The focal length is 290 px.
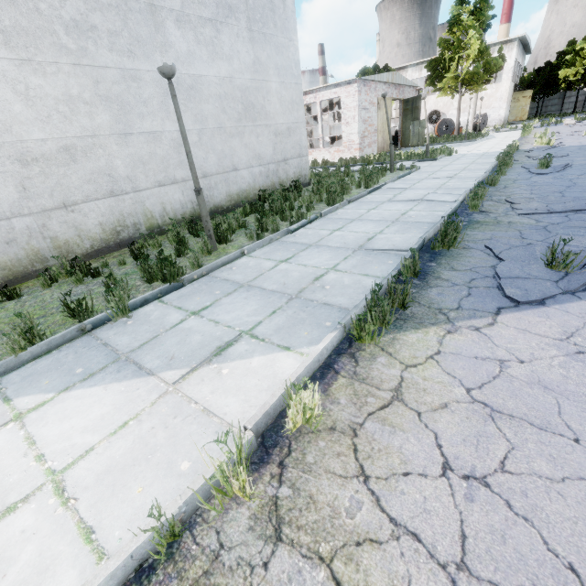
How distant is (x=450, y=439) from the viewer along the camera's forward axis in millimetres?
2020

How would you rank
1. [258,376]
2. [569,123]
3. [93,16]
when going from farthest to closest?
[569,123], [93,16], [258,376]

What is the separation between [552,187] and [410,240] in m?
5.70

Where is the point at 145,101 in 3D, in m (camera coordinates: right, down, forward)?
(-3.75, -4.86, 7.43)

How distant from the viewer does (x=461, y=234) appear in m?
5.39

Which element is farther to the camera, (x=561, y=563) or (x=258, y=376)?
(x=258, y=376)

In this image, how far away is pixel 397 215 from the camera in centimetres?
725

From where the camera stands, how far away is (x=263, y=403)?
8.24 feet

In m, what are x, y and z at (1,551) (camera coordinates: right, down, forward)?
(-1.74, 1.55, 1.75)

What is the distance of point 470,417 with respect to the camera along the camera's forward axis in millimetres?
2156

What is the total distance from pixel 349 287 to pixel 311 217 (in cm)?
404

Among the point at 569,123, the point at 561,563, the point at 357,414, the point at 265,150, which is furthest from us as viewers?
the point at 569,123

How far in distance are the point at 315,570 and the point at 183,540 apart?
77 centimetres

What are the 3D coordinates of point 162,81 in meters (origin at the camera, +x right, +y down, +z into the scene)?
(-3.42, -5.55, 7.67)

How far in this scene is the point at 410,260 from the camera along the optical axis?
13.7ft

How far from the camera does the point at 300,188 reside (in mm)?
11953

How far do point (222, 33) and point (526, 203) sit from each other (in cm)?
962

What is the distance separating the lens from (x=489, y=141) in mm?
23078

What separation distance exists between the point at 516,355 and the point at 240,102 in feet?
34.7

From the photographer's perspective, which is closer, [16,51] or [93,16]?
[16,51]

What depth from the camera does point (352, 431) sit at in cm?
217

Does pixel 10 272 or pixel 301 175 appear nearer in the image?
pixel 10 272

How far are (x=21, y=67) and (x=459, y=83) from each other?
1405 inches
